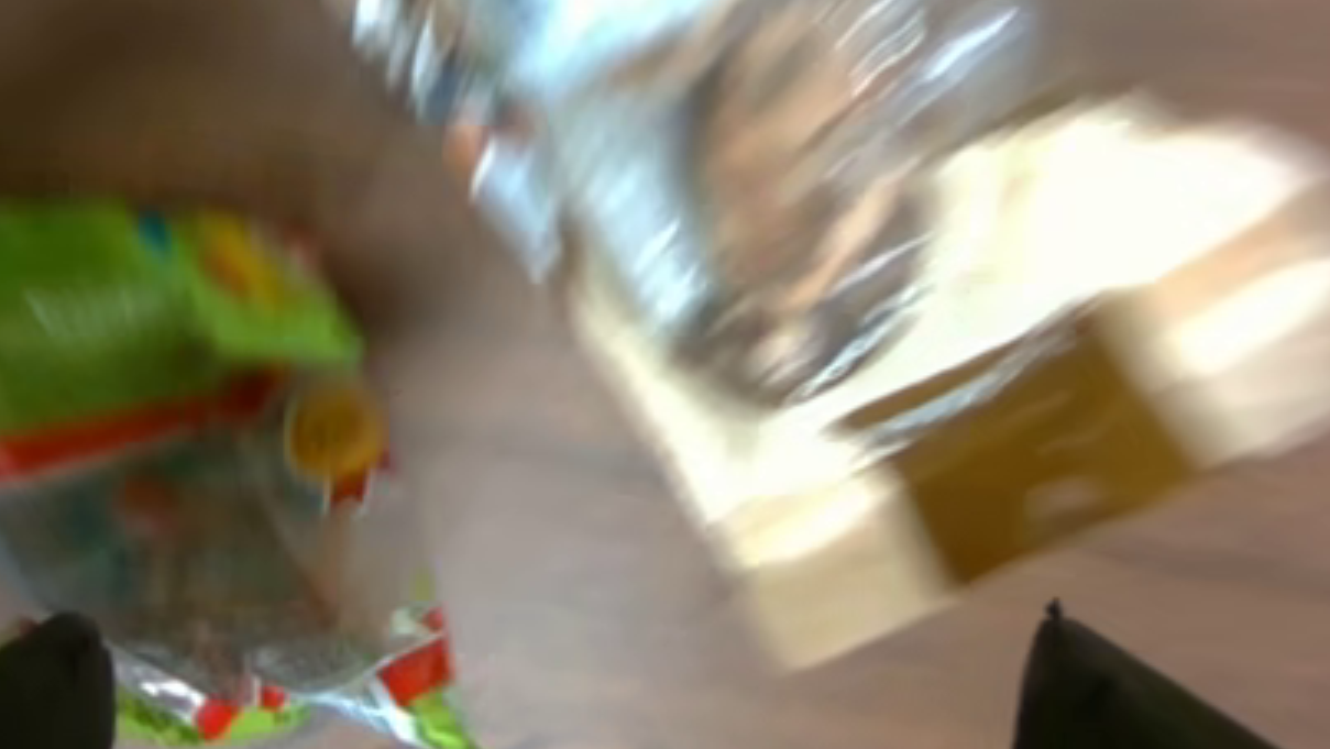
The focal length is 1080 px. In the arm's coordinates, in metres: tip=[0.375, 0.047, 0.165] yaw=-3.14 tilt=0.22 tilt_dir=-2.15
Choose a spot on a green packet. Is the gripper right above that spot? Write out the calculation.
Green packet: at (14, 318)
Spot straight below the gripper: (462, 244)
Error right in the picture ≈ -0.085 m
Error up in the picture ≈ 0.000 m
Picture right, in the arm's axes = (cos(yaw), sin(yaw)) = (cos(-3.14), sin(-3.14)) = (-1.000, -0.002)
Picture up, in the arm's axes = (-sin(yaw), cos(yaw)) = (0.002, -1.000)
Move = error right × picture right + error up × picture up = -0.085 × (-1.000, -0.002) + 0.000 × (0.002, -1.000) = (0.085, 0.000) m
New position = tip + move = (0.375, 0.047) + (0.085, 0.000) = (0.460, 0.047) m
Length of the move = √(0.085² + 0.000²) = 0.085 m
Lined up (within 0.02 m)? 0.085 ≥ 0.02, so no
